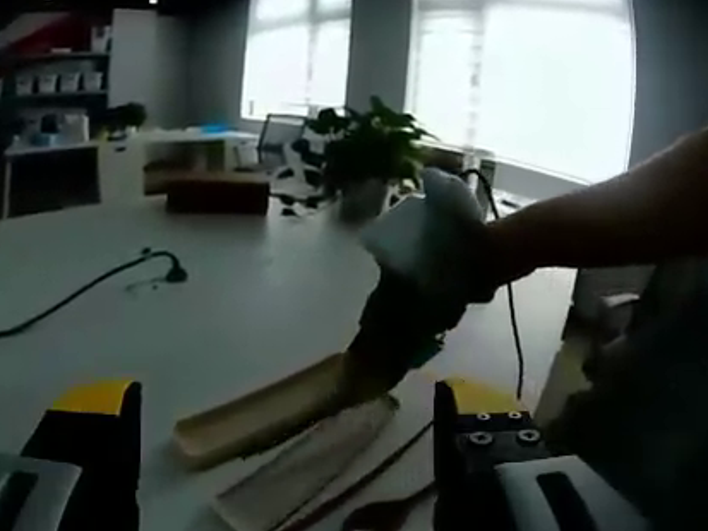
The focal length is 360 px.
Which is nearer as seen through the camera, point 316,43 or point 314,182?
point 314,182

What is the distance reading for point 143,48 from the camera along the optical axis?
4276 millimetres

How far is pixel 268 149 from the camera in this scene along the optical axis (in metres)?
3.111

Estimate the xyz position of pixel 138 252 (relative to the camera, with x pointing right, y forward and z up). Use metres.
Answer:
(-0.457, 0.676, 0.017)

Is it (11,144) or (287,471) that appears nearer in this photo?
(287,471)

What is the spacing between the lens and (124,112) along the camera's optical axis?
107.01 inches

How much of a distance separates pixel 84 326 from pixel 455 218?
0.511 m

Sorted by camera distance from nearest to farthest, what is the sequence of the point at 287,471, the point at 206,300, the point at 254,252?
1. the point at 287,471
2. the point at 206,300
3. the point at 254,252

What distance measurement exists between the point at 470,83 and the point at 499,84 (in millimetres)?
248

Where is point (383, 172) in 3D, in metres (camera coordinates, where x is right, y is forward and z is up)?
(0.090, 1.054, 0.275)

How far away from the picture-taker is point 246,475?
290 mm

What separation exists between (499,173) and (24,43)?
20.842ft

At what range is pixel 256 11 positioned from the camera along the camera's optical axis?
3.832 metres

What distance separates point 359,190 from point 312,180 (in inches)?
6.16

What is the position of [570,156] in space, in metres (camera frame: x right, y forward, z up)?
(1.583, 2.191, 0.710)

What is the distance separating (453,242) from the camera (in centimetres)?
23.4

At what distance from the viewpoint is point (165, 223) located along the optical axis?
0.863 metres

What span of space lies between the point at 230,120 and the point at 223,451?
5.088 metres

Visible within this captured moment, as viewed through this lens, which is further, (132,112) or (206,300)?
(132,112)

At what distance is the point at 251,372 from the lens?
42.8 cm

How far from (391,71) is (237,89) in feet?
8.513

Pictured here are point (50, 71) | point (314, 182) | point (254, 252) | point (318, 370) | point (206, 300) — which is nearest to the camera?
point (318, 370)

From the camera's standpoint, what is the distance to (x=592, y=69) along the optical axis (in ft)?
6.066
